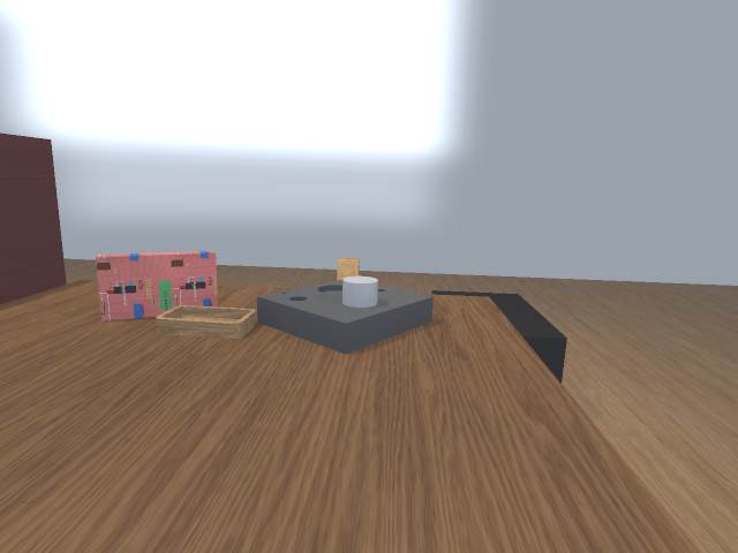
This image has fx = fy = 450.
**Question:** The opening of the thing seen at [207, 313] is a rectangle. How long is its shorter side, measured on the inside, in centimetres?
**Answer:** 4.9

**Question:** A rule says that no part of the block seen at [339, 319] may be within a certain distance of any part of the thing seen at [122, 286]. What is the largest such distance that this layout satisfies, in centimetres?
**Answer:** 7.5

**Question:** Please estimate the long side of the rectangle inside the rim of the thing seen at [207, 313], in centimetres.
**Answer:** 9.1

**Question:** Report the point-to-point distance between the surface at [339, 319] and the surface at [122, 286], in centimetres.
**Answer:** 28.4

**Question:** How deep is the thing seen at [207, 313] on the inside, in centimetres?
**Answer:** 1.2

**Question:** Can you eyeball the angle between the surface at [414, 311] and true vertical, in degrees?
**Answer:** 0

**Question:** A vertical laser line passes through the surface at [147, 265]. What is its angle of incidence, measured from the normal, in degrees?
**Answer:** 90

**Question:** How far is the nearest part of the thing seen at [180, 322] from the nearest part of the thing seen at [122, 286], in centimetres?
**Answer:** 1.9

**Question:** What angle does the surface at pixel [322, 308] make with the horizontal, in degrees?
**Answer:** 0

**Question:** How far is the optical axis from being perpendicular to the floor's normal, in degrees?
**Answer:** 12

